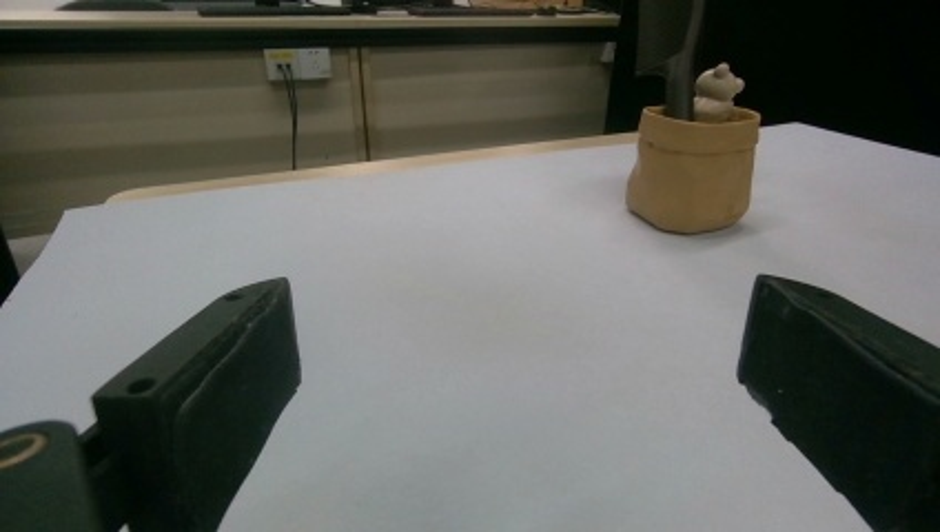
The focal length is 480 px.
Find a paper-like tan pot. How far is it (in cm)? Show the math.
Location: (692, 171)
Edge pixels: (633, 168), (752, 171)
Size in the image = √((752 − 633)² + (171 − 168)²) = 119 px
Actual size ≈ 7.8 cm
Distance from the camera = focal length × actual size ÷ size in the image = 480 × 7.8 ÷ 119 = 31.5 cm
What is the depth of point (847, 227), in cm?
35.4
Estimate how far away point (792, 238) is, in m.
0.336
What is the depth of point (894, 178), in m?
0.448
